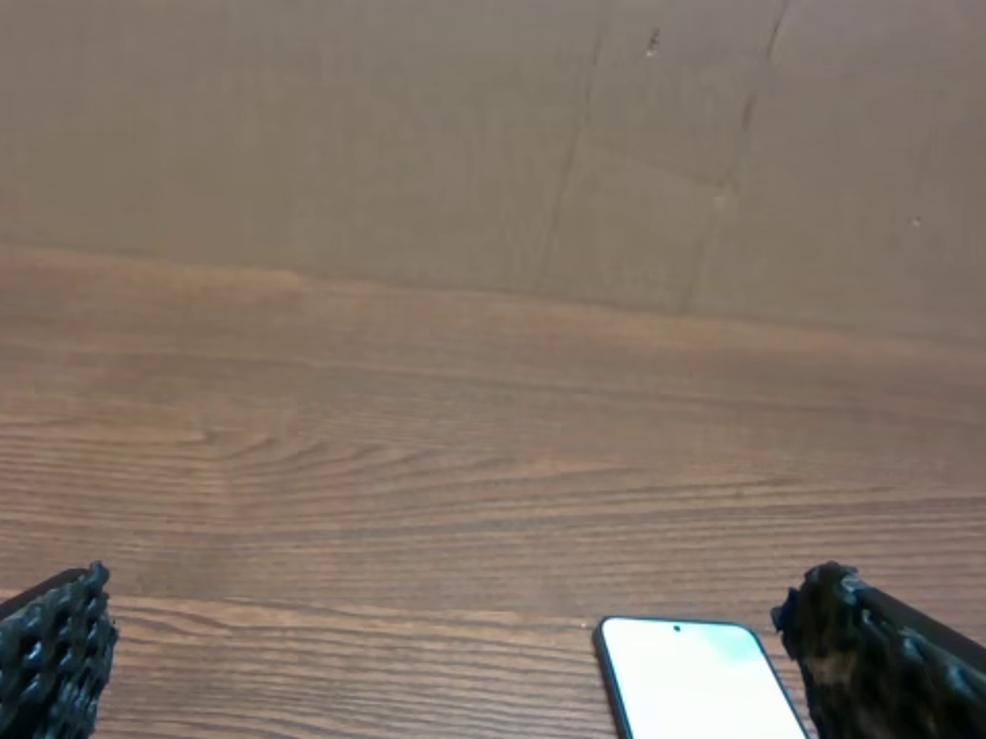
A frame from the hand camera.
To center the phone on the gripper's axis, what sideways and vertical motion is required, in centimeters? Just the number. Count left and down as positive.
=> [-11.2, +17.2]
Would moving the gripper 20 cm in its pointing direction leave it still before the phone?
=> No
